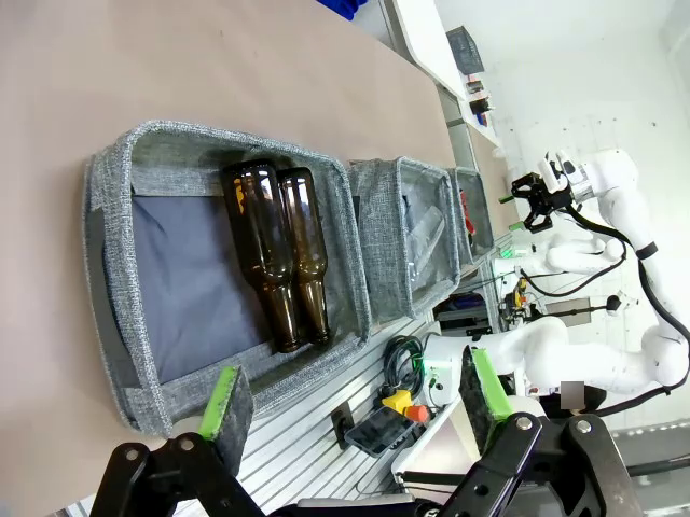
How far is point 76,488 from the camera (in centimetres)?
20.9

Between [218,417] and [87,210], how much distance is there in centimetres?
22.4

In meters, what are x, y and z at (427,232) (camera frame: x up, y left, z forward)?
(0.064, -0.160, 0.744)

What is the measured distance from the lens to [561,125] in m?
2.502

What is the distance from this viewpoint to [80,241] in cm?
25.3

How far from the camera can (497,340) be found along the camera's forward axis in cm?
93.6

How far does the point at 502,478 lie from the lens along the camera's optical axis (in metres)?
0.075

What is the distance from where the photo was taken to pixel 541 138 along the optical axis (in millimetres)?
2616

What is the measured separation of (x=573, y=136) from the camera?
247.0 centimetres

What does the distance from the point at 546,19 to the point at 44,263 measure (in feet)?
9.610

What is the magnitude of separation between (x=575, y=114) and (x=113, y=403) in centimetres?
312.7

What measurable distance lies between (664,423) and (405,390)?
131.54 inches

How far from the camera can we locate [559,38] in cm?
220.7

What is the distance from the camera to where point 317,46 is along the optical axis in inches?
22.56

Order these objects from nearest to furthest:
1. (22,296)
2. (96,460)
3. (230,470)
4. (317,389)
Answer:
(230,470) < (22,296) < (96,460) < (317,389)

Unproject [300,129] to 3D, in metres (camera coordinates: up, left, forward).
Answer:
(0.184, 0.060, 0.510)

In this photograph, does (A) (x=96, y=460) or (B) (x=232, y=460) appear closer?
(B) (x=232, y=460)

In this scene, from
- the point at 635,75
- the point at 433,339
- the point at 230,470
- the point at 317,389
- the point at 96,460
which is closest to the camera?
the point at 230,470

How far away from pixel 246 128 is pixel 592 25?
9.409 feet

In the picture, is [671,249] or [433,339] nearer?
[433,339]

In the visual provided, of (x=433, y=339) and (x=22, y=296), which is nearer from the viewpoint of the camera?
(x=22, y=296)

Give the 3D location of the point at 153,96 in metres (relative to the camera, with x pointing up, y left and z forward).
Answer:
(0.162, 0.182, 0.320)

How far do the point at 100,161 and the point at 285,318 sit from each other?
9.03 inches
